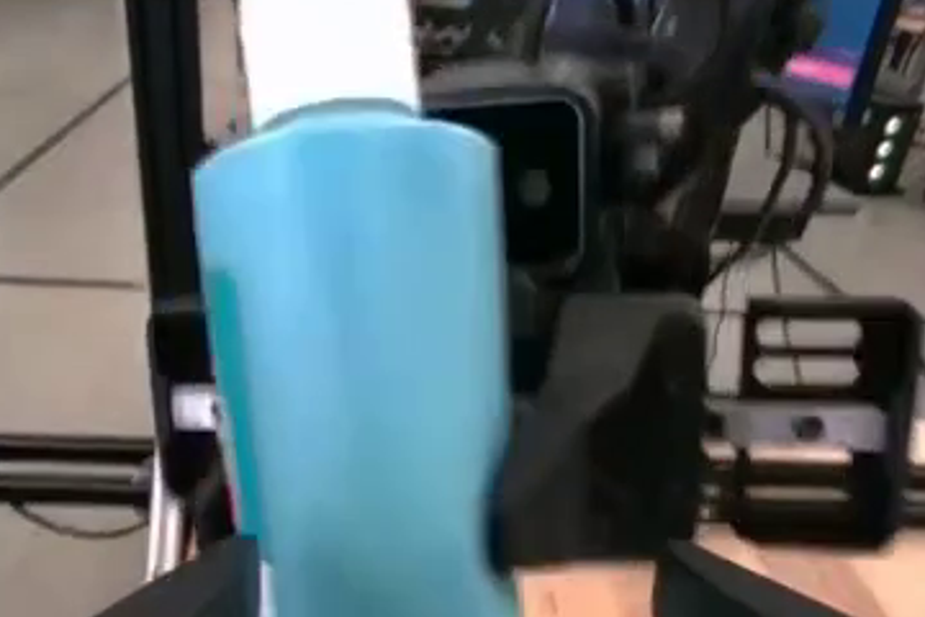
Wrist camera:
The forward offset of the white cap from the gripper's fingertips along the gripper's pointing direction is 4 cm.
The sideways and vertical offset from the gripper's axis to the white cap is 2 cm to the left and 7 cm up.
